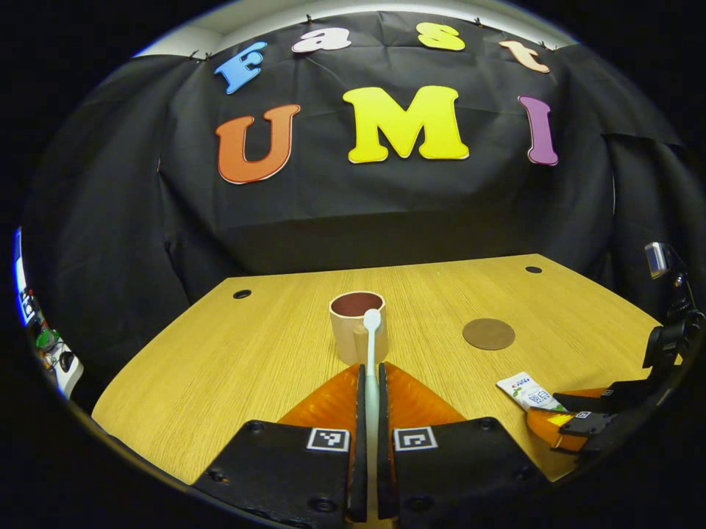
(1) Which object has the greater depth, the wooden desktop at (215, 367) or point (501, 301)?
Solution: Point (501, 301), I'd say.
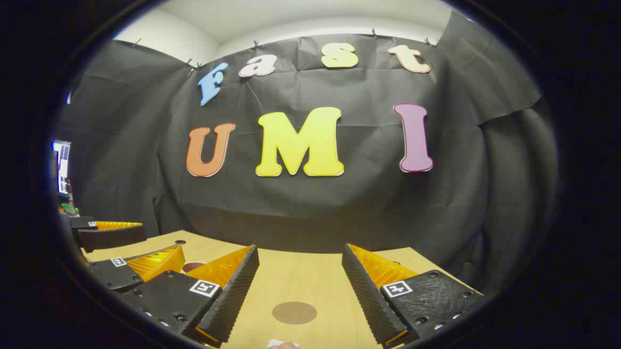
(2) Which object has the greater depth, the desk at (291, 279) or point (221, 222)?
Solution: Point (221, 222), I'd say.
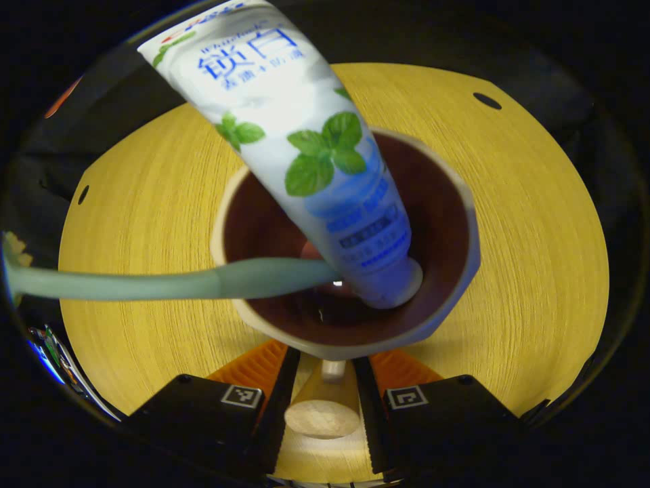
(3) Which object has the greater depth, point (421, 135) or point (515, 251)?
Solution: Point (421, 135), I'd say.
